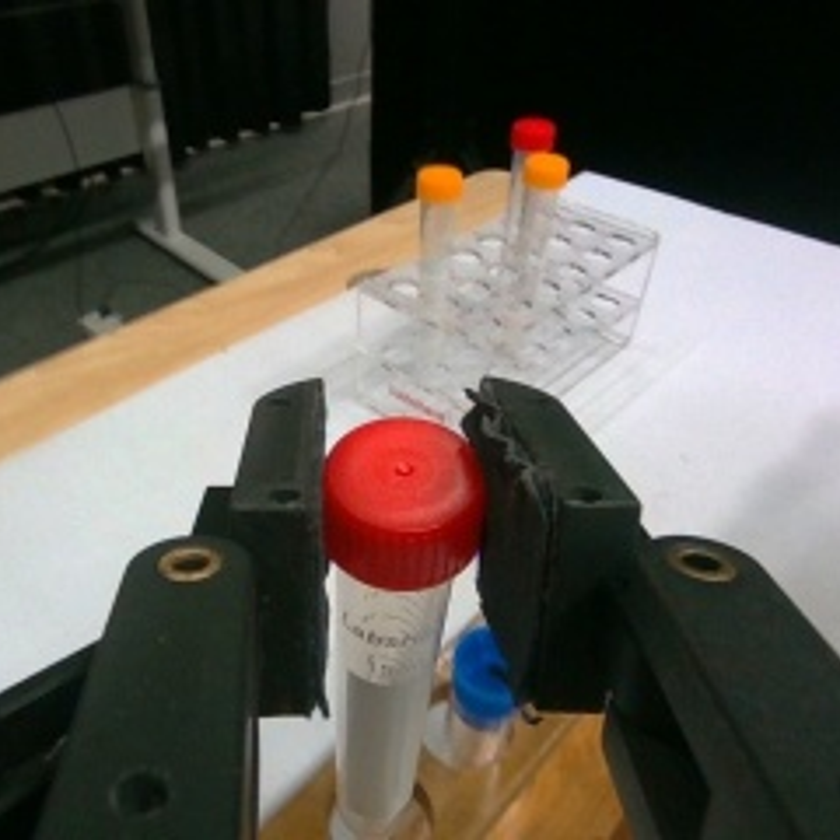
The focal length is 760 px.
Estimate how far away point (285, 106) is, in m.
2.597
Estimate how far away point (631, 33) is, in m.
1.116
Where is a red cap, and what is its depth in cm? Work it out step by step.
Pixel: (404, 481)
Opposite edges: (404, 418), (404, 589)
Size in the image = 589 − 418 = 171 px
Real size ≈ 2.1 cm
Depth = focal length × real size / size in the image = 760 × 2.1 / 171 = 9.3 cm
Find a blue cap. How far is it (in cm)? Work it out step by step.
Pixel: (481, 673)
Opposite edges: (470, 633), (488, 725)
Size in the image = √((488 − 470)² + (725 − 633)²) = 94 px
Real size ≈ 1.9 cm
Depth = focal length × real size / size in the image = 760 × 1.9 / 94 = 15.4 cm
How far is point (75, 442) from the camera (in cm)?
39.8
